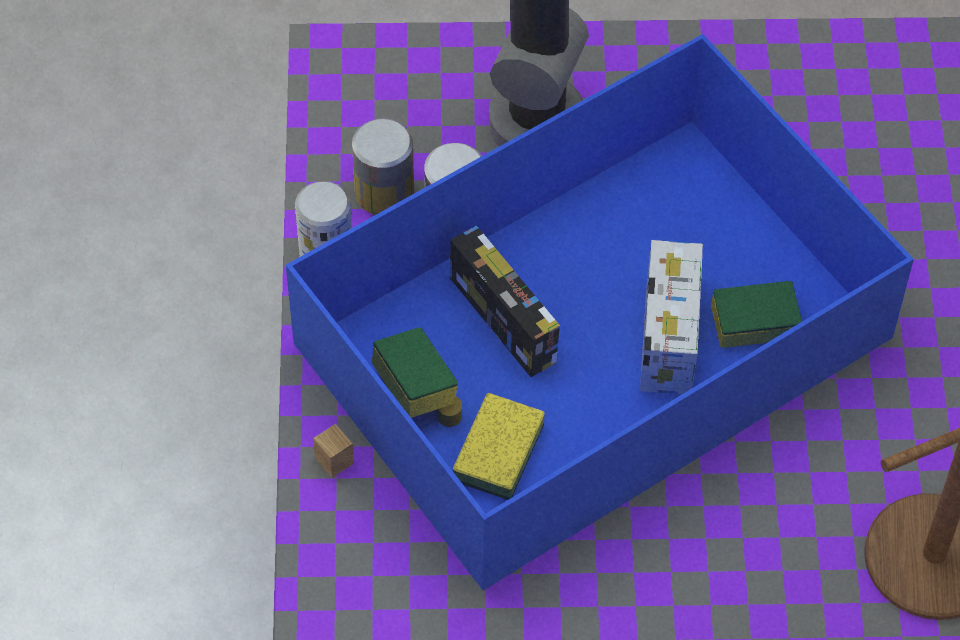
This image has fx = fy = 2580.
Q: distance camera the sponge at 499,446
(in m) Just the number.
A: 2.99
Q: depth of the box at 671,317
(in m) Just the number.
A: 3.01
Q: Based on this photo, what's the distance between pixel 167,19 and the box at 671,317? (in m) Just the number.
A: 1.54
